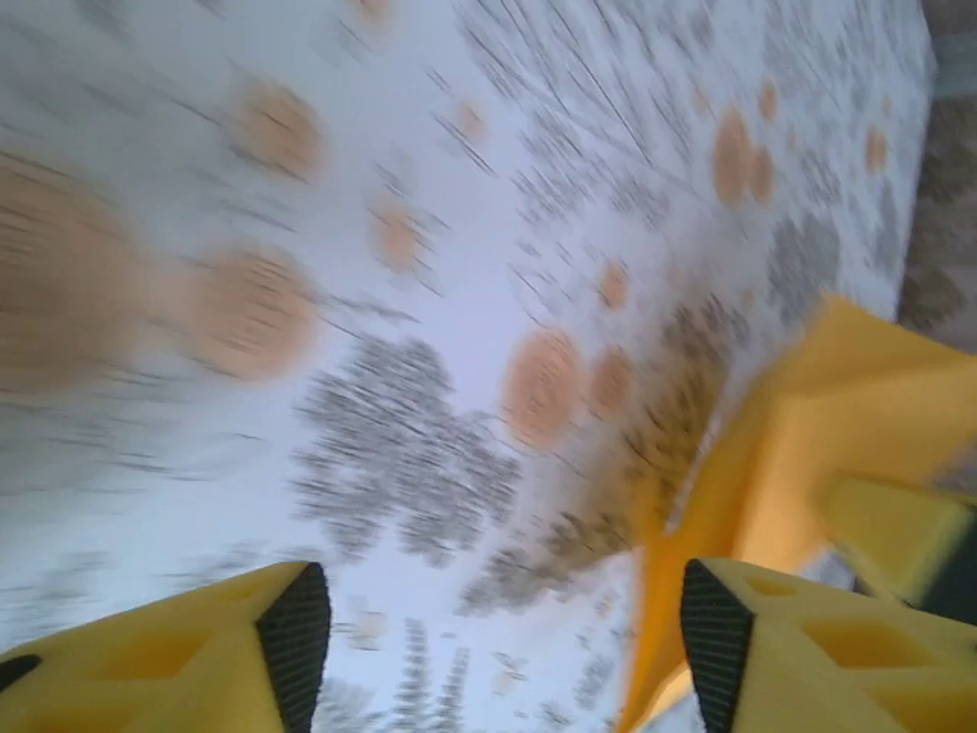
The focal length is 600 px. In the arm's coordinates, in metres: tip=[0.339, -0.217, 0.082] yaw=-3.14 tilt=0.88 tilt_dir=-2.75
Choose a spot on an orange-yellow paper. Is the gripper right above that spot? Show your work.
Orange-yellow paper: at (873, 400)
Going straight down, the gripper lands at: (287, 488)
Error right in the picture ~ 0.177 m
Error up in the picture ~ 0.003 m
Picture right, in the arm's axes = (cos(yaw), sin(yaw)) = (cos(-3.14), sin(-3.14)) = (-1.000, -0.002)
Picture up, in the arm's axes = (-sin(yaw), cos(yaw)) = (0.002, -1.000)
Move = error right * picture right + error up * picture up = 0.177 * (-1.000, -0.002) + 0.003 * (0.002, -1.000) = (-0.177, -0.003) m
New position = tip + move = (0.339, -0.217) + (-0.177, -0.003) = (0.162, -0.220) m
Length of the move = sqrt((-0.177)**2 + (-0.003)**2) = 0.177 m
Lined up (within 0.02 m)? 0.177 >= 0.02, so no
